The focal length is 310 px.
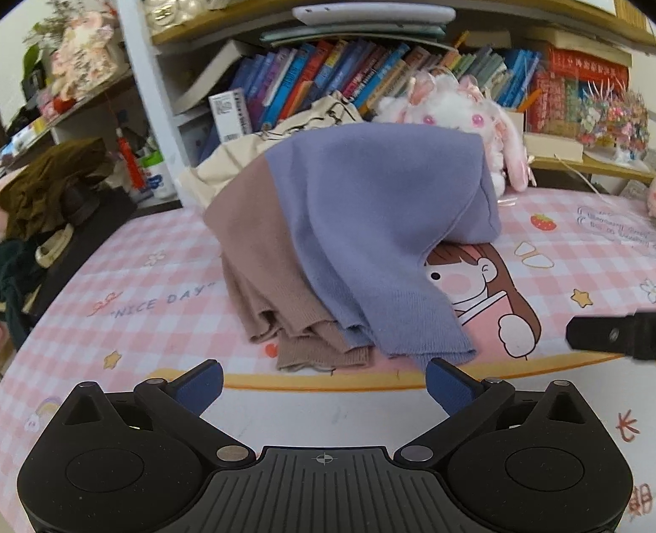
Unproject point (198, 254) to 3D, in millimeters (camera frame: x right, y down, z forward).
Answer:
(-173, -17, 396)

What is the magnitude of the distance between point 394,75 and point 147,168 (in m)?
0.510

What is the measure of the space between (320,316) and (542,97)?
51.0 cm

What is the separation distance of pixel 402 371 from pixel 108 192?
0.681 m

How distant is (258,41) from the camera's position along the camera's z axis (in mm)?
449

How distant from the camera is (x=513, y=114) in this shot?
384 mm

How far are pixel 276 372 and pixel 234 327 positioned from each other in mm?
70

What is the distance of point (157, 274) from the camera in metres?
0.379

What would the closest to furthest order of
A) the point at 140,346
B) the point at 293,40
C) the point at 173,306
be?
the point at 140,346
the point at 173,306
the point at 293,40

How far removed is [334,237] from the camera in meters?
0.229

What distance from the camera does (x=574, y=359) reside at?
18.6cm

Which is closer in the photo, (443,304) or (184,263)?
(443,304)

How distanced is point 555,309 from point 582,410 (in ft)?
0.686

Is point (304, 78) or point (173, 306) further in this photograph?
point (304, 78)

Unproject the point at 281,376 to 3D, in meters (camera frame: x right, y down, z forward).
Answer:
(-0.036, 0.084, 0.229)

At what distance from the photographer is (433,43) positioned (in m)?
0.343

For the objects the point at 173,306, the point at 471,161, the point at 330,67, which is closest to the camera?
the point at 471,161

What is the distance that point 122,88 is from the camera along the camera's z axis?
1.889ft

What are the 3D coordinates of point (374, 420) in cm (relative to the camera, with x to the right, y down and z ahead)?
(3.1, 10.2, 19.0)

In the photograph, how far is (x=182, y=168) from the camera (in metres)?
0.492

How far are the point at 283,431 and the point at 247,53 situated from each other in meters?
0.556

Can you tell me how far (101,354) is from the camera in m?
0.274

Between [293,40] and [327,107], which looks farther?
[327,107]
